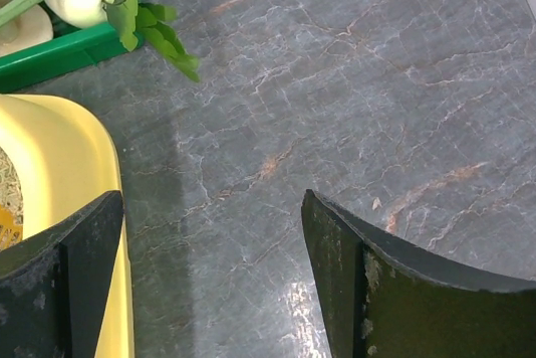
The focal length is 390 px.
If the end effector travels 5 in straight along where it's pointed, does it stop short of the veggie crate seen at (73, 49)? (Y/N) Y
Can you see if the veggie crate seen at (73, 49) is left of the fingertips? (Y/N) Y
